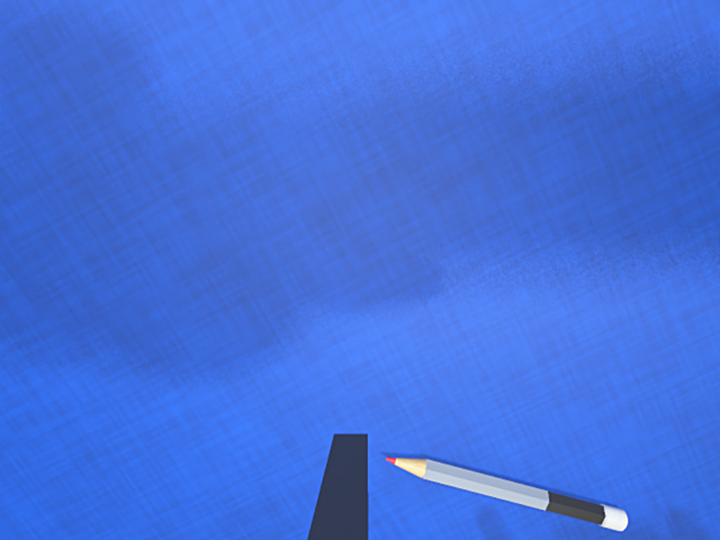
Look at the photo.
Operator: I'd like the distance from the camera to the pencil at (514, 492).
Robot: 9.0 inches
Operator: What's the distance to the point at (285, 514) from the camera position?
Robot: 9.4 inches
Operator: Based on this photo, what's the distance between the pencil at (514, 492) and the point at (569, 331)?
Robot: 2.9 inches
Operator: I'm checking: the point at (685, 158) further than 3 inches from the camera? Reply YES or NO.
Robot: YES
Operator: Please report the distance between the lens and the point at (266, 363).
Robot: 8.7 inches
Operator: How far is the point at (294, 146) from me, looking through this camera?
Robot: 7.9 inches
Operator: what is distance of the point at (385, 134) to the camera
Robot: 7.9 inches
